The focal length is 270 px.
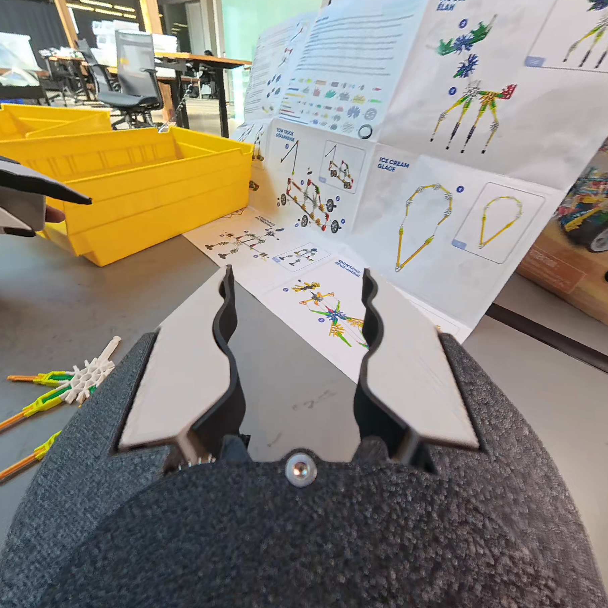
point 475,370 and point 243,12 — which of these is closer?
point 475,370

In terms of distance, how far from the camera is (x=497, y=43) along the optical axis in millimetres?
233

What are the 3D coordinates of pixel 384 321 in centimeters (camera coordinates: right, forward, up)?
(2.9, 9.7, -0.6)

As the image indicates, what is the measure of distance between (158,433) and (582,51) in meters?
0.367

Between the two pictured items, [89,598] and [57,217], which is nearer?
[89,598]

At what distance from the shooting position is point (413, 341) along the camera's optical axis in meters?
0.089

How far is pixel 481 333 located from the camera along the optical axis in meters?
0.288

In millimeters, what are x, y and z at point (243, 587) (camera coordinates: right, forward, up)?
(-9, 40, -41)

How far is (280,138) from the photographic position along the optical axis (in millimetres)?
405

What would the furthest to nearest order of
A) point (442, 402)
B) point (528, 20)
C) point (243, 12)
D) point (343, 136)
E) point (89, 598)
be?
point (243, 12) > point (343, 136) > point (528, 20) > point (442, 402) > point (89, 598)

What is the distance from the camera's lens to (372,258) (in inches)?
13.90

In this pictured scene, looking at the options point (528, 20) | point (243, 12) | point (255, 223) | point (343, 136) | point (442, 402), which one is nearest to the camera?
point (442, 402)

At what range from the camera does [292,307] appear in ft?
0.970

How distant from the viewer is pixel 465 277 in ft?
0.937

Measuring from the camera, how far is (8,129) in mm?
559

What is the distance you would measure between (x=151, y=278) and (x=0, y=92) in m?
2.584

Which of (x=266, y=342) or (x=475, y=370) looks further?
(x=266, y=342)

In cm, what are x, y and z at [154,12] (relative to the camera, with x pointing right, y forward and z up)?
(-222.9, 388.2, 435.6)

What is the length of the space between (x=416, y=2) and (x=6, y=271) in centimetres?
52.6

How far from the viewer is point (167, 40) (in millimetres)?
3022

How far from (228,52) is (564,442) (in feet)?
22.055

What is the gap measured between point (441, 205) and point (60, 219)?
39.5cm

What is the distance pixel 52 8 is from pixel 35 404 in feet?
27.310
